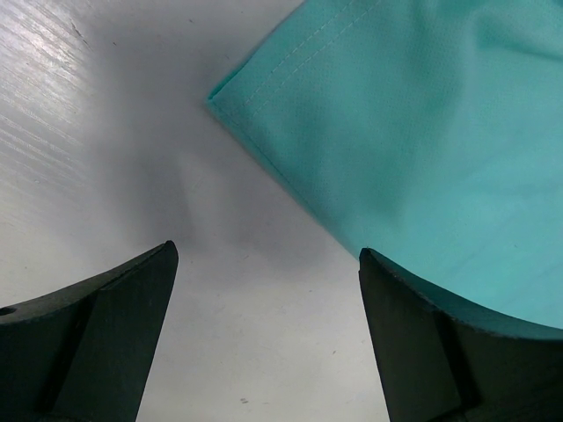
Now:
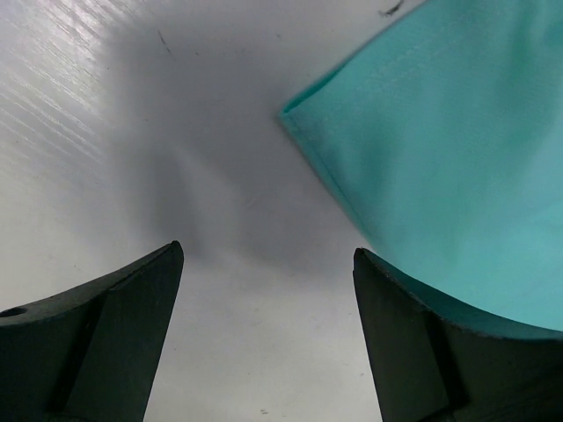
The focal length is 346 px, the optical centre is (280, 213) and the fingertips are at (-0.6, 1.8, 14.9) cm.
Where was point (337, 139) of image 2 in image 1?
[263, 120]
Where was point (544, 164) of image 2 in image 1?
[462, 128]
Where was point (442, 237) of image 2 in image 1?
[383, 209]
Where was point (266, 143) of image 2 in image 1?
[196, 131]
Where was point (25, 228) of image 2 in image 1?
out of view
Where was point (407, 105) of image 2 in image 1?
[325, 82]
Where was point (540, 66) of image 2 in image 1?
[439, 36]
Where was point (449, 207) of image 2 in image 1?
[384, 178]
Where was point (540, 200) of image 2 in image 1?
[466, 163]
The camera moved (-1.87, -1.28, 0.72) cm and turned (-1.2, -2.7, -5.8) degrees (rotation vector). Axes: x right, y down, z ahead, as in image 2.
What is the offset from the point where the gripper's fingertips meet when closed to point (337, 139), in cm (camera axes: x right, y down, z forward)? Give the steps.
In image 1: (263, 120)
Lens distortion: small
With the camera's turn undone = (263, 120) rotated by (1.2, 2.7, 5.8) degrees = (289, 112)
Parallax in x = 289 - 337 = -48 px
Pixels from centre = 289 - 280 = 9 px
Depth = (focal length × move right - pixels from centre × move ahead) / parallax = (346 × (-1.87) - 9 × 0.72) / (-48) = (-647.02 - 6.48) / (-48) = -653.5 / (-48) = 13.6 cm
Right of the camera = (x - centre x) × depth / focal length = (337 - 280) × 13.6 / 346 = 2.2 cm
Down from the camera = (y - centre y) × depth / focal length = (139 - 213) × 13.6 / 346 = -2.9 cm
From the fingertips = (right, down, depth) - fingertips = (2.2, -2.9, 13.6) - (-0.6, 1.8, 14.9) = (2.8, -4.7, -1.3) cm
Between the fingers? no
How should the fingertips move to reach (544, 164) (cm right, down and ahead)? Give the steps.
In image 1: (462, 128)
Lens distortion: small
With the camera's turn undone = (462, 128) rotated by (1.2, 2.7, 5.8) degrees = (493, 138)
Parallax in x = 493 - 544 = -51 px
Pixels from centre = 493 - 280 = 213 px
Depth = (focal length × move right - pixels from centre × move ahead) / parallax = (346 × (-1.87) - 213 × 0.72) / (-51) = (-647.02 - 153.36) / (-51) = -800.38 / (-51) = 15.7 cm
Right of the camera ≈ 12.2 cm
Down from the camera ≈ -2.2 cm
From the fingertips = (right, down, depth) - fingertips = (12.2, -2.2, 15.7) - (-0.6, 1.8, 14.9) = (12.8, -4.0, 0.8) cm
Between the fingers? no
